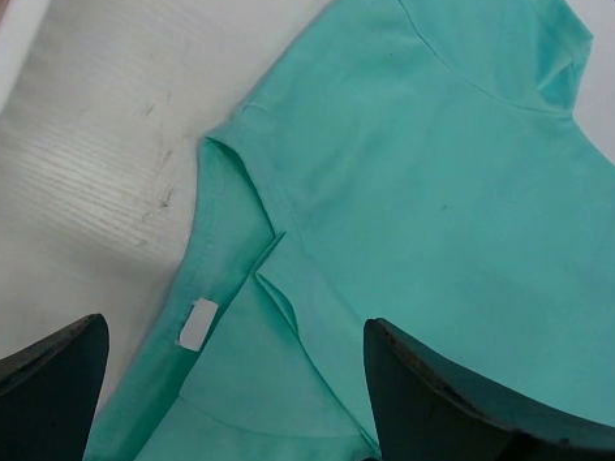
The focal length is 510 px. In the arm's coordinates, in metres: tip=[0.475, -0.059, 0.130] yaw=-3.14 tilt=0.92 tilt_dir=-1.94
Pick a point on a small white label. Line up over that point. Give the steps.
Small white label: pixel (194, 332)
Going straight down, the gripper lands at: (147, 290)
Gap right in the picture ≈ 0.023 m
Gap up in the picture ≈ -0.021 m
Picture right, in the arm's axes = (cos(yaw), sin(yaw)) = (cos(-3.14), sin(-3.14)) = (-1.000, -0.002)
Picture up, in the arm's axes = (-sin(yaw), cos(yaw)) = (0.002, -1.000)
Move = gap right · picture right + gap up · picture up = 0.023 · (-1.000, -0.002) + (-0.021) · (0.002, -1.000) = (-0.023, 0.021) m
New position = tip + move = (0.475, -0.059) + (-0.023, 0.021) = (0.452, -0.038) m
Length of the move = √((-0.023)² + 0.021²) = 0.031 m
Lined up to begin with (within 0.02 m)? 0.031 ≥ 0.02, so no
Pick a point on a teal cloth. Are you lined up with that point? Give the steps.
Teal cloth: pixel (405, 176)
Going straight down, the gripper lands at: (147, 290)
Gap right in the picture ≈ 0.155 m
Gap up in the picture ≈ 0.065 m
Picture right, in the arm's axes = (cos(yaw), sin(yaw)) = (cos(-3.14), sin(-3.14)) = (-1.000, -0.002)
Picture up, in the arm's axes = (-sin(yaw), cos(yaw)) = (0.002, -1.000)
Move = gap right · picture right + gap up · picture up = 0.155 · (-1.000, -0.002) + 0.065 · (0.002, -1.000) = (-0.155, -0.065) m
New position = tip + move = (0.475, -0.059) + (-0.155, -0.065) = (0.320, -0.124) m
Length of the move = √((-0.155)² + (-0.065)²) = 0.168 m
Lined up (within 0.02 m)? 0.168 ≥ 0.02, so no
